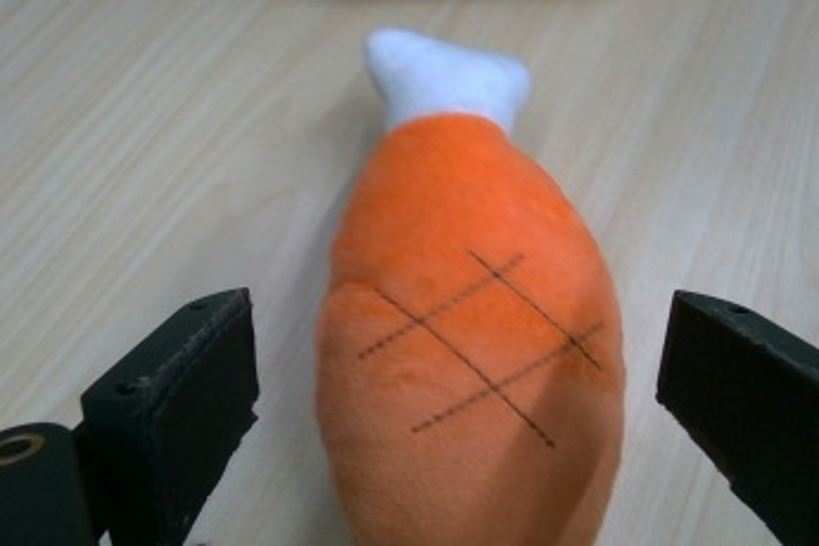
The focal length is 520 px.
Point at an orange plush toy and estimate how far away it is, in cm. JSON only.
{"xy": [471, 407], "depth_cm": 10.8}
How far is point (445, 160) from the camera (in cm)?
12.9
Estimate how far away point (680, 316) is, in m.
0.091
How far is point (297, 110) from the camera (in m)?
0.186
